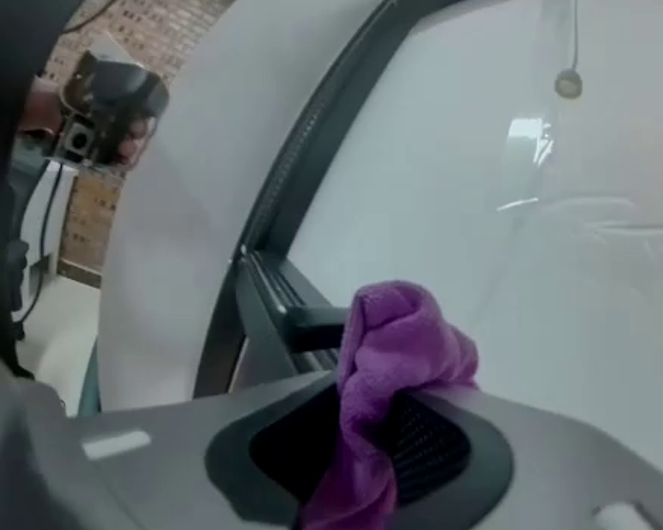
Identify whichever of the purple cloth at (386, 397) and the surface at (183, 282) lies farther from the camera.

surface at (183, 282)

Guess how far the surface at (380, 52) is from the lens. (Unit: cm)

43.8

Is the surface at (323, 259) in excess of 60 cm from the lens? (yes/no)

No.

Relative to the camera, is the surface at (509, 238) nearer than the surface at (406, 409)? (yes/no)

No.

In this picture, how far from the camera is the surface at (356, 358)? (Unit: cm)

8.9

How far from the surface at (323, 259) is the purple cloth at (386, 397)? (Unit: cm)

34.9

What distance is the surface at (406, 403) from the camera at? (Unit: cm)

7.9

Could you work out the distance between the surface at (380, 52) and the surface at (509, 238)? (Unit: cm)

57.0

